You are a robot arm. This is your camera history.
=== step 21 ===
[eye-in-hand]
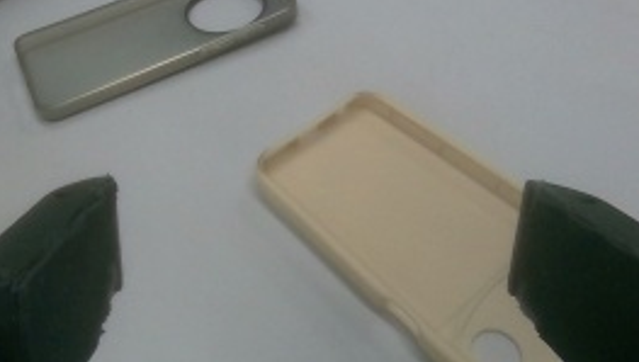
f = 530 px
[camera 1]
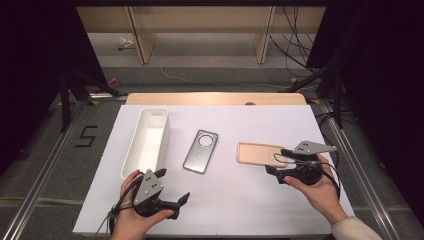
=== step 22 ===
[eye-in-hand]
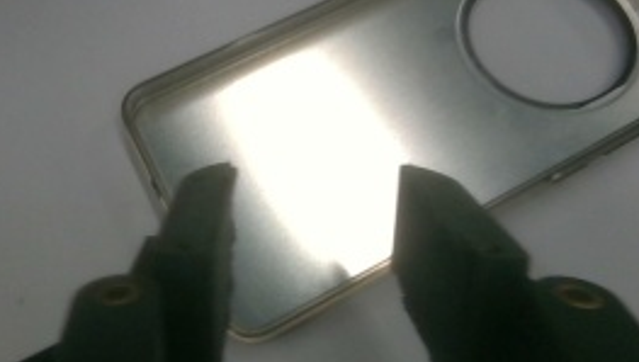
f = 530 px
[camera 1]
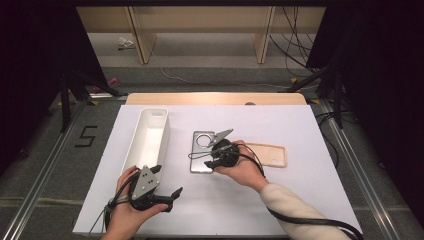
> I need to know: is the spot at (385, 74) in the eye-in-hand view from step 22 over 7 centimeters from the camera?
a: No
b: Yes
b
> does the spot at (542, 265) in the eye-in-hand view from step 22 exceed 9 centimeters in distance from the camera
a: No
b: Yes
b
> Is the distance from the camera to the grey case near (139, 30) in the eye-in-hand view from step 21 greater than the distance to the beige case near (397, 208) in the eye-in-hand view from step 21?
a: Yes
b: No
a
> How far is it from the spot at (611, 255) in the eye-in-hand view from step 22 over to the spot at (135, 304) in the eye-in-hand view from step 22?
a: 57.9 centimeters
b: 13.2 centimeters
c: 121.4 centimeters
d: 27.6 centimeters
b
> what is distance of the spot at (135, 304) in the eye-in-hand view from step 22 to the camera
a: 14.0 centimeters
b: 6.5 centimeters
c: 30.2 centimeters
b
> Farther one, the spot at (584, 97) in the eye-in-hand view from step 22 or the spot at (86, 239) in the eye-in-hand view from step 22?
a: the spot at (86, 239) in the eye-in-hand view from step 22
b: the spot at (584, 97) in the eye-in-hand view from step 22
b
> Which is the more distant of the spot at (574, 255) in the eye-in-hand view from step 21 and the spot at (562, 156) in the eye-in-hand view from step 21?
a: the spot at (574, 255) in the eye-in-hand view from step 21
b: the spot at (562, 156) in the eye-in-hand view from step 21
b
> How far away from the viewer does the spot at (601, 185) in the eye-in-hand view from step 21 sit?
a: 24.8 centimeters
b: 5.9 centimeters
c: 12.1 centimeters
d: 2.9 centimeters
a
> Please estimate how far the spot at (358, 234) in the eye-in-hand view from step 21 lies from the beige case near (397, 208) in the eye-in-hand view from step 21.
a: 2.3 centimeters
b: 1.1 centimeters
a
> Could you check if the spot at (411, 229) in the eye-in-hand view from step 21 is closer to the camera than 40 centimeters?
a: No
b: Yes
b
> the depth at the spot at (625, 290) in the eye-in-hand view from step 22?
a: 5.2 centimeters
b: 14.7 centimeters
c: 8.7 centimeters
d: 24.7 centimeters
b
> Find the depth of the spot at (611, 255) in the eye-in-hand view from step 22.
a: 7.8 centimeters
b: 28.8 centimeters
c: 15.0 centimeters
c
